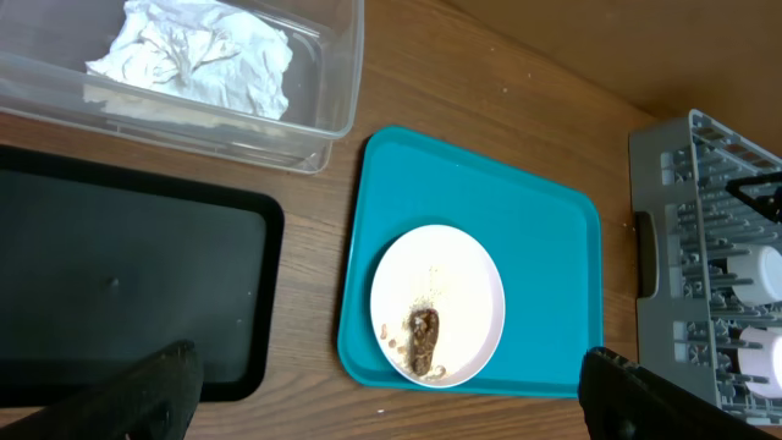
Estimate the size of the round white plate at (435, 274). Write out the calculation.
True size ≈ 18.5 cm
Opposite edges: (437, 225), (437, 386)
Size in pixels = 386 - 225 = 161 px
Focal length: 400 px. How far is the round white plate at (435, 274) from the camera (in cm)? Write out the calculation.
Distance = focal length · true size / size in pixels = 400 · 18.5 / 161 = 46.0 cm
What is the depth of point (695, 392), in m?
0.561
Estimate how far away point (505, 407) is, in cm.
50.1
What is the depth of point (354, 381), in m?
0.422
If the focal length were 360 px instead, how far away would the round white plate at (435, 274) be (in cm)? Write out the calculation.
Distance = focal length · true size / size in pixels = 360 · 18.5 / 161 = 41.4 cm
